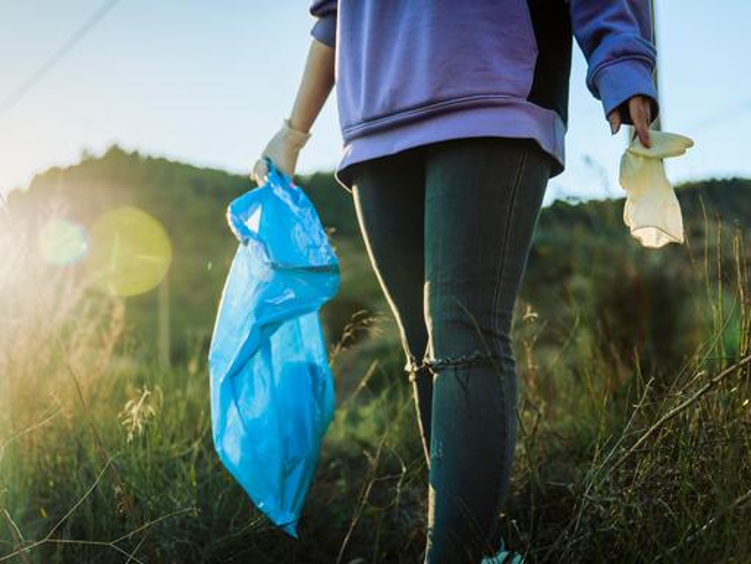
Width-wise, the hoodie cuff near (x=625, y=87) comes in at 0.1 meters.
The estimate for the length of the hoodie hem is 0.4 meters.
The 3D distance between the hoodie cuff near (x=625, y=87) and the white latex glove near (x=651, y=190) comes to 0.2 meters.
